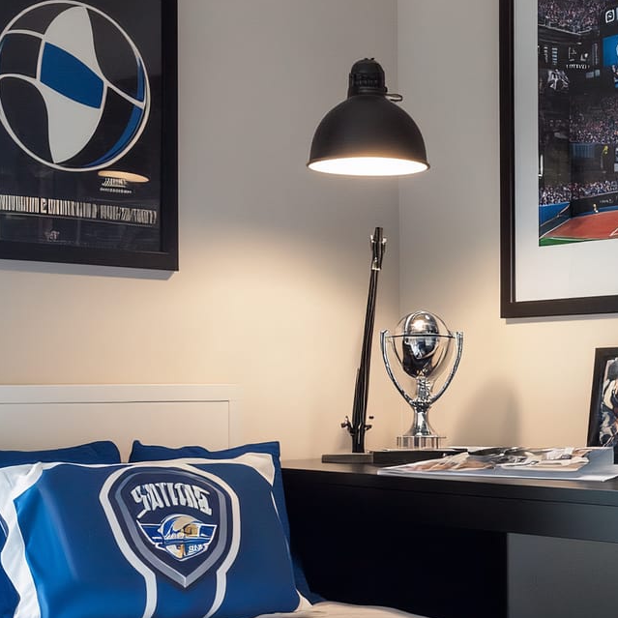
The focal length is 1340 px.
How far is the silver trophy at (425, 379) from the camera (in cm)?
339.1
